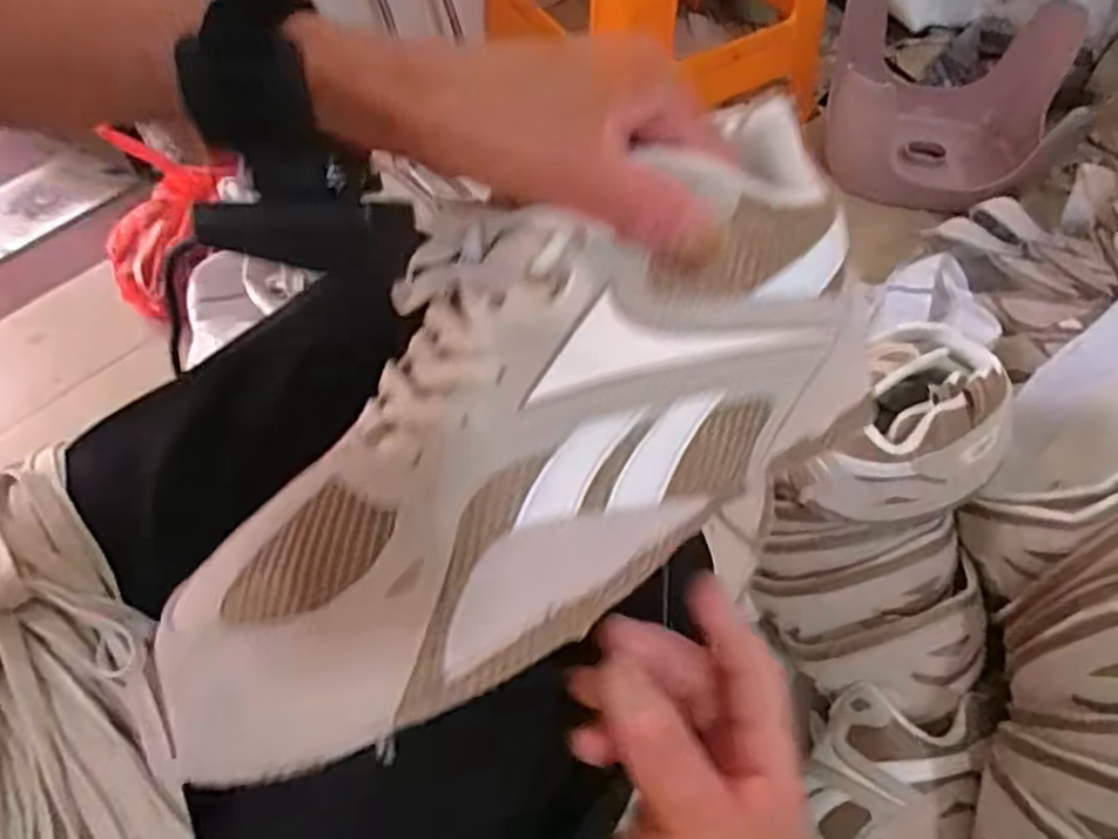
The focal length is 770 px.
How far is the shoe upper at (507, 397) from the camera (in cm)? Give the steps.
Endpoints: (150, 654), (868, 361)
Real span: about 24.0 cm
Span in the image = sqrt((868 - 150)^2 + (654 - 361)^2) = 775 px
Distance = focal length * real span / span in the image = 770 * 24.0 / 775 = 23.8 cm
